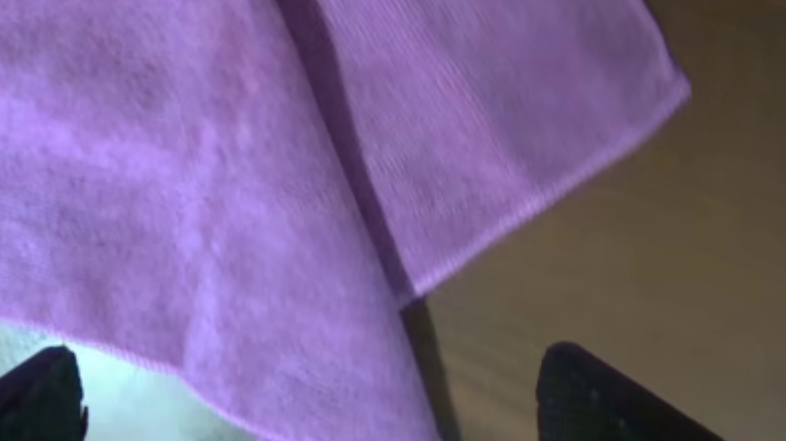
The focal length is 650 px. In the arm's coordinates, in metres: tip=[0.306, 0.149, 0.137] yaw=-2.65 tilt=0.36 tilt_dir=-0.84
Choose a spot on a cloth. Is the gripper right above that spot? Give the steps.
Cloth: at (269, 45)
Spot straight below the gripper: (337, 230)
Offset right in the picture: about -0.022 m
Offset up in the picture: about 0.062 m
Picture right, in the arm's axes = (cos(yaw), sin(yaw)) = (cos(-2.65), sin(-2.65)) = (-0.882, -0.472)
Picture up, in the arm's axes = (-sin(yaw), cos(yaw)) = (0.472, -0.882)
Move = offset right * picture right + offset up * picture up = -0.022 * (-0.882, -0.472) + 0.062 * (0.472, -0.882) = (0.049, -0.044) m
Target = tip + move = (0.306, 0.149) + (0.049, -0.044) = (0.355, 0.105) m
Distance to move = sqrt(0.049^2 + (-0.044)^2) = 0.066 m
Lined up (within 0.02 m)? 0.066 >= 0.02, so no
